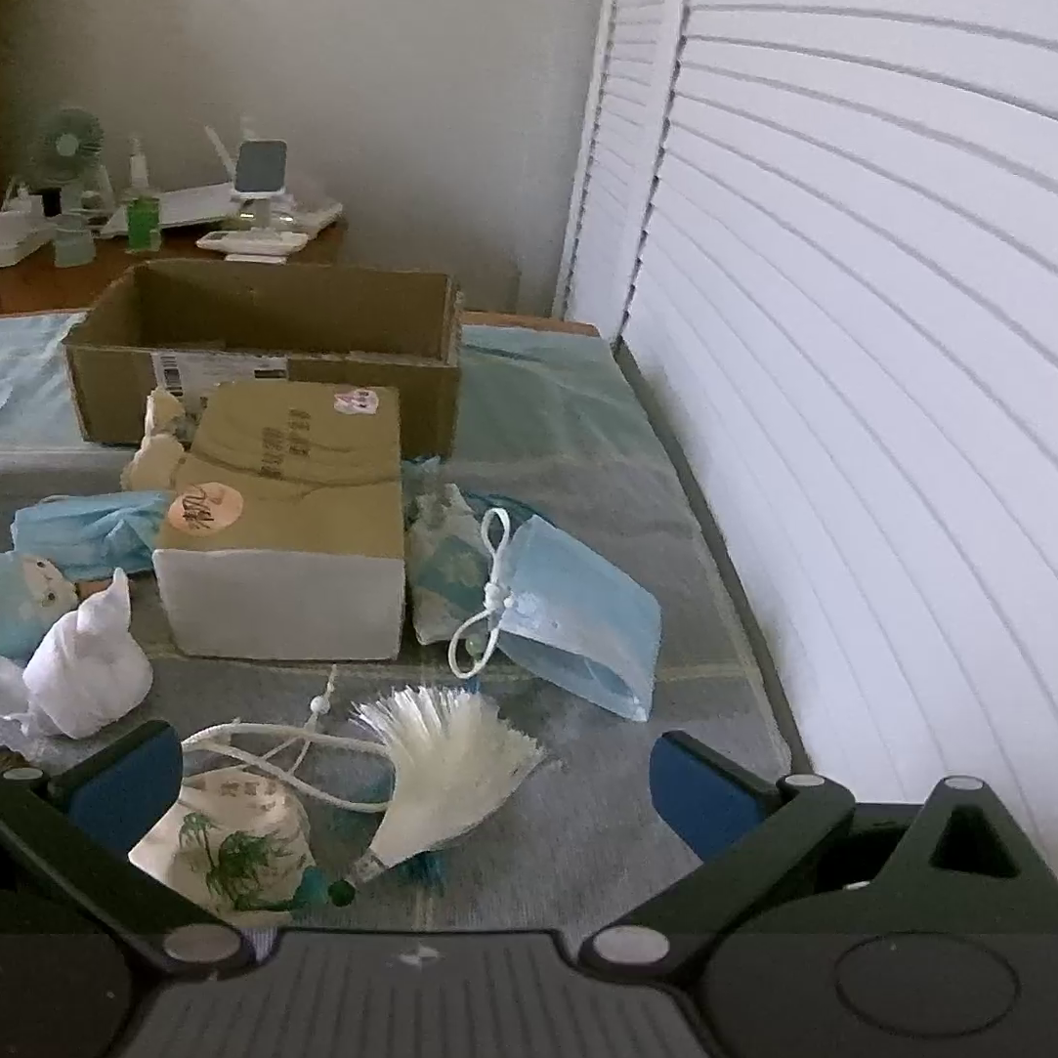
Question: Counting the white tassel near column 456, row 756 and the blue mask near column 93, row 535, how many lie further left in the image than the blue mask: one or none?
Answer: none

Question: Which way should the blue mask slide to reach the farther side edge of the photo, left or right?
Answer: right

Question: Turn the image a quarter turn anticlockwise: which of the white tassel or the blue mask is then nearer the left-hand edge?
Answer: the blue mask

